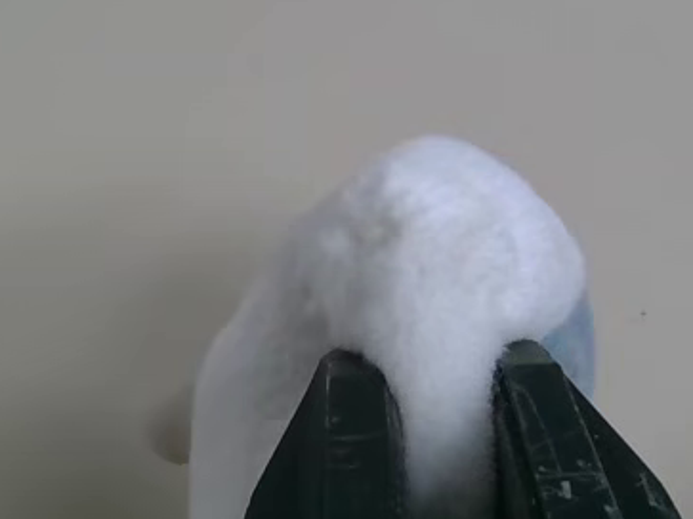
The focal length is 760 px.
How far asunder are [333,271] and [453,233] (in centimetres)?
1.5

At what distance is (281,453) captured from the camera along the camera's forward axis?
0.069m

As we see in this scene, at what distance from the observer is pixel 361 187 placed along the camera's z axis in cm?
9.7

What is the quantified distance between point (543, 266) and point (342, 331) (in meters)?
0.026

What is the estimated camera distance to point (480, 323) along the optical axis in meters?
0.082

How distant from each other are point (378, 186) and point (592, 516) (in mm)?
48

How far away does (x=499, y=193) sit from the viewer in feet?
0.316

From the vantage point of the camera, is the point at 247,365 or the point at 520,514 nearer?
the point at 520,514

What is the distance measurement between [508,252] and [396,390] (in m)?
0.024

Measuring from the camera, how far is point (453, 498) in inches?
2.92

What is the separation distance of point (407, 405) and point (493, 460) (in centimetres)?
1.0

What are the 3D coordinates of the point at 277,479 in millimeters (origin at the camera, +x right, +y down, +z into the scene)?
(-6, 20, 66)

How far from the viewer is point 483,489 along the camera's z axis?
7.5 centimetres

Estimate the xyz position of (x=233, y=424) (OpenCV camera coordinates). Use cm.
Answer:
(-1.5, 2.2, 10.0)

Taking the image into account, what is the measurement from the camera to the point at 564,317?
0.093m

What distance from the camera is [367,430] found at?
0.069 metres

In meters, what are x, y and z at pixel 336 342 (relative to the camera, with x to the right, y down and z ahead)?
(-0.001, 0.010, 0.086)

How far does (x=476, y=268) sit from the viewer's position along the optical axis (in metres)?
0.086
